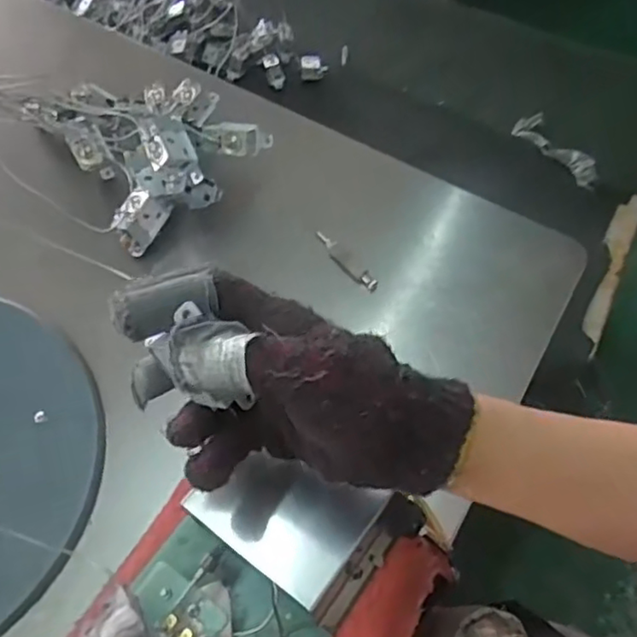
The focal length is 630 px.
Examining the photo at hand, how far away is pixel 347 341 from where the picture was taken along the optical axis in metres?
0.29

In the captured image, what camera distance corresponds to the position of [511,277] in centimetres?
59.9

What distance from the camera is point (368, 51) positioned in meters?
1.10

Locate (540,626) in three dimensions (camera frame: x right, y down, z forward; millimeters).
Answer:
(170, 237, 484)

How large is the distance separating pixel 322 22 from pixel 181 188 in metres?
0.66

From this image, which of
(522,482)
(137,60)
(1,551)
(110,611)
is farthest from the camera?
(137,60)

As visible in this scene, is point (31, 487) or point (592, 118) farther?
point (592, 118)

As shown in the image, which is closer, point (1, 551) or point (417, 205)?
point (1, 551)

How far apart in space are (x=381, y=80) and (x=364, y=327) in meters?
0.61

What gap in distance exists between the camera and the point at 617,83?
3.123 ft

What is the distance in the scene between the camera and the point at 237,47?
1.07 m

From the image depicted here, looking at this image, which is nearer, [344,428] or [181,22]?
[344,428]

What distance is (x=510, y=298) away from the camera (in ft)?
1.93

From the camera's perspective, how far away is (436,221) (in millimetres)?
656

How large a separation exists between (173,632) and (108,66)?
0.63 metres

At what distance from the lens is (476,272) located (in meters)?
0.62

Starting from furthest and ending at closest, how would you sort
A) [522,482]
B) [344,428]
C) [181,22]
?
[181,22] > [522,482] > [344,428]

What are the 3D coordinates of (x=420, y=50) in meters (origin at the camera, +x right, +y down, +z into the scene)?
(0.177, -0.464, 1.091)

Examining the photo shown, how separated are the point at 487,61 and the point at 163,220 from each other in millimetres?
725

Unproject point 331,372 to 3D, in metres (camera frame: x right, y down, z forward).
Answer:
(0.006, 0.023, 0.270)

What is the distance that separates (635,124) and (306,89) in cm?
52.8

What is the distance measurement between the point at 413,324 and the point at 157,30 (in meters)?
0.74

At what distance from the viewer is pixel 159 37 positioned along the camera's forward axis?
1.05 metres
